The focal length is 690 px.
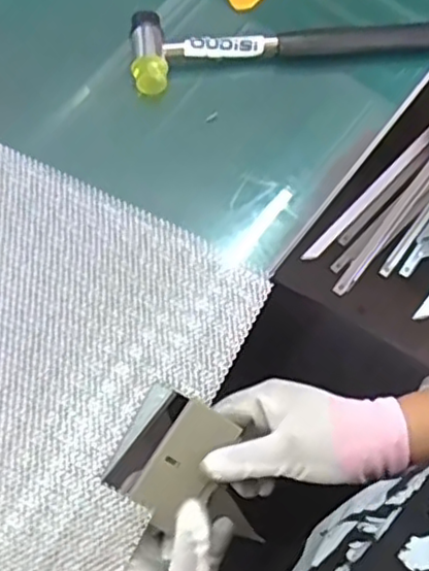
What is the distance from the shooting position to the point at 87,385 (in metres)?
0.46

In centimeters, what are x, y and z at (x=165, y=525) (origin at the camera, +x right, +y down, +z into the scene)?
(-3.2, 15.8, 44.6)

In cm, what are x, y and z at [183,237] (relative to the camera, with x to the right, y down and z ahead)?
(-2.2, -3.3, 49.1)

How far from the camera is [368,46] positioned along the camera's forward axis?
551mm

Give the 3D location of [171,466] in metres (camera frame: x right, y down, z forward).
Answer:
(-0.028, 0.120, 0.450)

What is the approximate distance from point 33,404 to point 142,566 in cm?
12.6

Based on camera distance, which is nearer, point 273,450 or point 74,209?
point 273,450

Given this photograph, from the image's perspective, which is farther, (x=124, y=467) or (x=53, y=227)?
(x=53, y=227)

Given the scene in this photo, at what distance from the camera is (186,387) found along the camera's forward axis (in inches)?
18.18

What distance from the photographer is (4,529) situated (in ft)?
1.39

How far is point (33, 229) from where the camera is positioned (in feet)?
1.62

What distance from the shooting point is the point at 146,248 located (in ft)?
1.61

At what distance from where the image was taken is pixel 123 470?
44.4 cm

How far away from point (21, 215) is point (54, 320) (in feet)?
0.27

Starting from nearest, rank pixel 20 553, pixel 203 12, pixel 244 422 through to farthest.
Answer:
pixel 20 553 → pixel 244 422 → pixel 203 12

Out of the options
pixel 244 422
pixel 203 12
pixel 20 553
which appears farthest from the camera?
pixel 203 12

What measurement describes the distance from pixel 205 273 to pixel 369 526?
0.721 ft

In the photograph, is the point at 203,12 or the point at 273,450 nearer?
the point at 273,450

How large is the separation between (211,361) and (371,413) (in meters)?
0.11

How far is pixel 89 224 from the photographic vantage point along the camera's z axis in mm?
493

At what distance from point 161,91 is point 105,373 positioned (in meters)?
0.22

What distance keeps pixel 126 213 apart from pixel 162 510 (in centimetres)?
20.5

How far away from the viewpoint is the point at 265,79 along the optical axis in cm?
58.1
